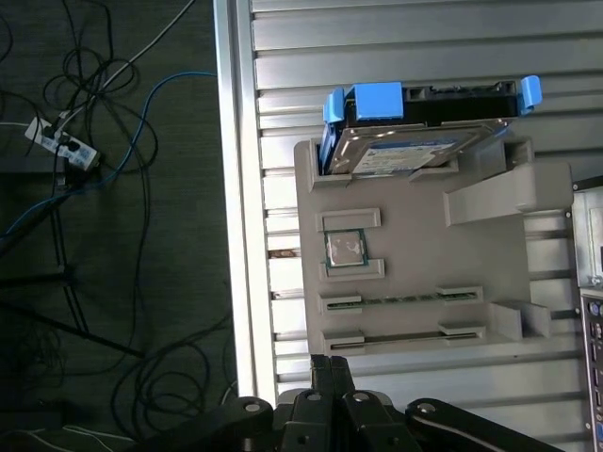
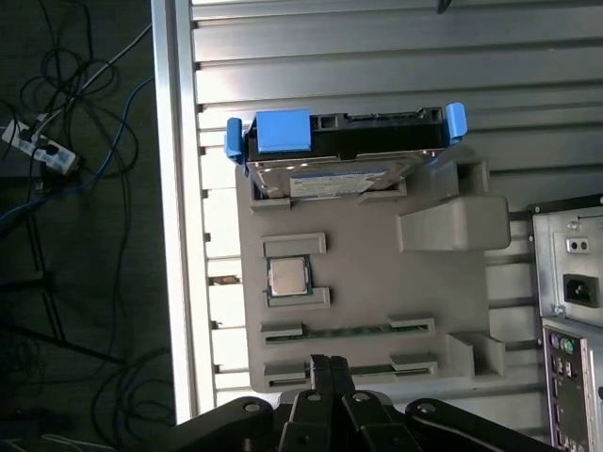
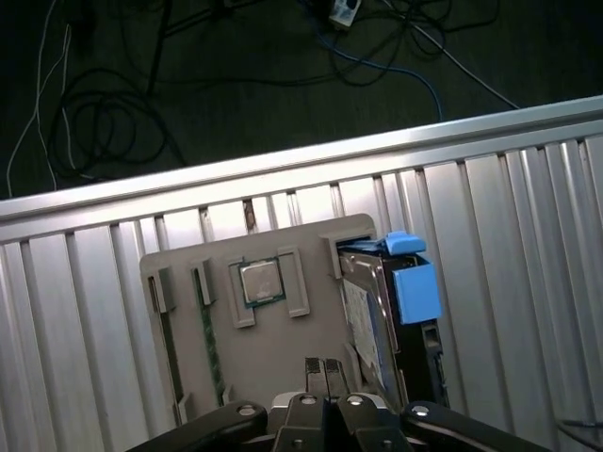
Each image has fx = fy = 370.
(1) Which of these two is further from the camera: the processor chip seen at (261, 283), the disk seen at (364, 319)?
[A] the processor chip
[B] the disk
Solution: [A] the processor chip
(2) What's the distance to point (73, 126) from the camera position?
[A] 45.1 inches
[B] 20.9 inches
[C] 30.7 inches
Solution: [A] 45.1 inches
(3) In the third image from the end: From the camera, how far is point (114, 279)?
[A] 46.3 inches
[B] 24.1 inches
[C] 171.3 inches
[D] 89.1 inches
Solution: [A] 46.3 inches
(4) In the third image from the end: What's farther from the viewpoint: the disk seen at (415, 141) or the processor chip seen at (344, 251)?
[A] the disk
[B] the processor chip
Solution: [B] the processor chip
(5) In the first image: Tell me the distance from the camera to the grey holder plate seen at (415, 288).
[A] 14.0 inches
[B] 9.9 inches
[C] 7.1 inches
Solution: [A] 14.0 inches
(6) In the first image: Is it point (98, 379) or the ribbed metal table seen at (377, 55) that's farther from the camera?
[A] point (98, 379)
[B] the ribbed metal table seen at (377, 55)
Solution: [A] point (98, 379)
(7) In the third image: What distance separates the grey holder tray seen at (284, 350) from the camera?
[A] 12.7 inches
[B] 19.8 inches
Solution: [A] 12.7 inches
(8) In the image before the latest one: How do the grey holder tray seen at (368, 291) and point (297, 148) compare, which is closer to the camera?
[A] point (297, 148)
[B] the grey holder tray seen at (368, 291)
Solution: [A] point (297, 148)
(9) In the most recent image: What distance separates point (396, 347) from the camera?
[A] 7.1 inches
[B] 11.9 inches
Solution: [A] 7.1 inches
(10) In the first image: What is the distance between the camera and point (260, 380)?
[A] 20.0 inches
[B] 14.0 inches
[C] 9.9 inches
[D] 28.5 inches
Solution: [B] 14.0 inches
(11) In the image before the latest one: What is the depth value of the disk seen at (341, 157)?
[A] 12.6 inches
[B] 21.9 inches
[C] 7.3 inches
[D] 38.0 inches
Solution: [C] 7.3 inches
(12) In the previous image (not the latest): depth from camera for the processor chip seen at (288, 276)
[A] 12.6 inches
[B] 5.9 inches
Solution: [A] 12.6 inches
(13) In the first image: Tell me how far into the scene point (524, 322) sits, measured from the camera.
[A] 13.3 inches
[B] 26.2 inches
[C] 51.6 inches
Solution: [A] 13.3 inches
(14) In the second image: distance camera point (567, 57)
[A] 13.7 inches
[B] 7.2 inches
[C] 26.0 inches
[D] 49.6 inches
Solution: [A] 13.7 inches
